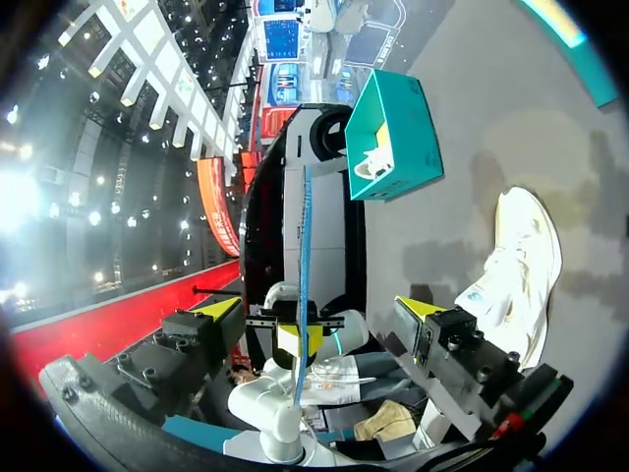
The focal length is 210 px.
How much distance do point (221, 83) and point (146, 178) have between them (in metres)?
5.035

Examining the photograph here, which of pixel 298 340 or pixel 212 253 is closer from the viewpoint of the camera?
pixel 298 340

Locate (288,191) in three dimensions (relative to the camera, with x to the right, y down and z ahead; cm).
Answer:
(-40.2, -46.5, 270.1)

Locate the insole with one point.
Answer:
(303, 266)

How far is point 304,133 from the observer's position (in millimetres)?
2795

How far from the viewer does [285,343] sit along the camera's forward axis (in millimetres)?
177

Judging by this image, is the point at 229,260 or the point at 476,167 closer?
the point at 476,167

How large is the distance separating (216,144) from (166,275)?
15.588 feet

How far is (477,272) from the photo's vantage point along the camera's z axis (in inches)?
12.50

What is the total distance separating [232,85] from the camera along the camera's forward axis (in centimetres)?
625.1

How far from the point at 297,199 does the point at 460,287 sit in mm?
2468

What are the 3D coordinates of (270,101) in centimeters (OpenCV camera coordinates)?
(-160.0, -413.8, 591.1)

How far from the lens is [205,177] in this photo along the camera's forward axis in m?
5.897

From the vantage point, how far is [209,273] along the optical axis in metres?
6.139

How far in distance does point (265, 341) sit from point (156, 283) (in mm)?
4080

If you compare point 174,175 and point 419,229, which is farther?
point 174,175

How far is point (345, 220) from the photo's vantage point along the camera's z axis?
274.8 centimetres

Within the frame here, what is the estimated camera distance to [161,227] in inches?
183.12
